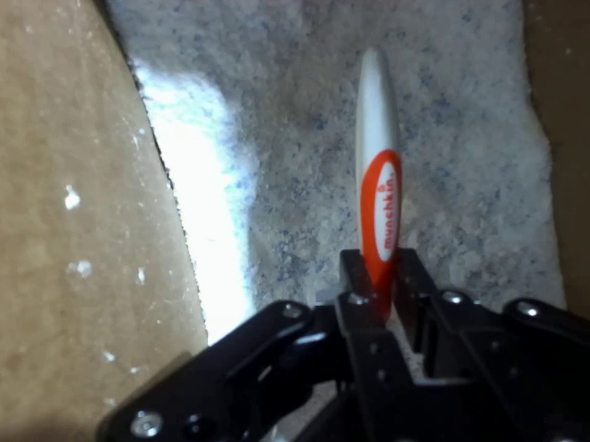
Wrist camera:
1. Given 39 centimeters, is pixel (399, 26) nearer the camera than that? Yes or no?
yes
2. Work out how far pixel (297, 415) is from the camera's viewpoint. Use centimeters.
20.6 centimeters
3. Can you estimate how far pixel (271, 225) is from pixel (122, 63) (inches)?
3.7 inches
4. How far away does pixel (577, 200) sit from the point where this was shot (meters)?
0.170 meters
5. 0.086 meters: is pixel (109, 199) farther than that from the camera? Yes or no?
yes
